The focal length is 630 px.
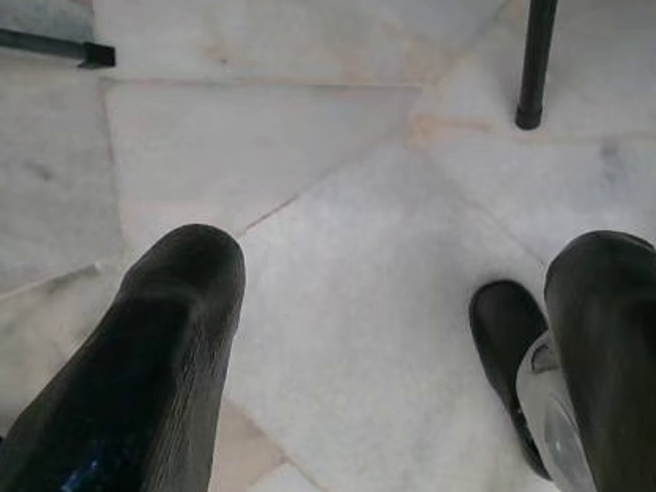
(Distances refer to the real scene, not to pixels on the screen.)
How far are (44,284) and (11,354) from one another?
84 mm

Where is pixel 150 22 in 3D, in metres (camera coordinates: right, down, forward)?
(-0.183, -0.231, 0.659)

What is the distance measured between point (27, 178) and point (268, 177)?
0.266 m

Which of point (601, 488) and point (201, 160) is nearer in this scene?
point (601, 488)

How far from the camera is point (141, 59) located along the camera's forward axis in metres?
0.661

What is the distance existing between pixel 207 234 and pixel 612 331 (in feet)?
0.200

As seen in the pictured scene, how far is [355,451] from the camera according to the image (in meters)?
0.618

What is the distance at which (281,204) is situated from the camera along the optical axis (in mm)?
633

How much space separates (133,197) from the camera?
0.661 meters

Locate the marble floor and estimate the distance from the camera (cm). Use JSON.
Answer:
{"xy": [317, 144], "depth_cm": 62.7}

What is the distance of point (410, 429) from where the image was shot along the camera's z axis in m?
0.609

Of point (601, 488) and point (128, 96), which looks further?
point (128, 96)

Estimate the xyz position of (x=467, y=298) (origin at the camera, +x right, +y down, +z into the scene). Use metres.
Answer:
(0.133, 0.051, 0.602)

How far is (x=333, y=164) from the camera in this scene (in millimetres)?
625

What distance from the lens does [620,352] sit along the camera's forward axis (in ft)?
0.255

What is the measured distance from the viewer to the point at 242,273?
10.8 cm

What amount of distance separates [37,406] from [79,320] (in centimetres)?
65.4
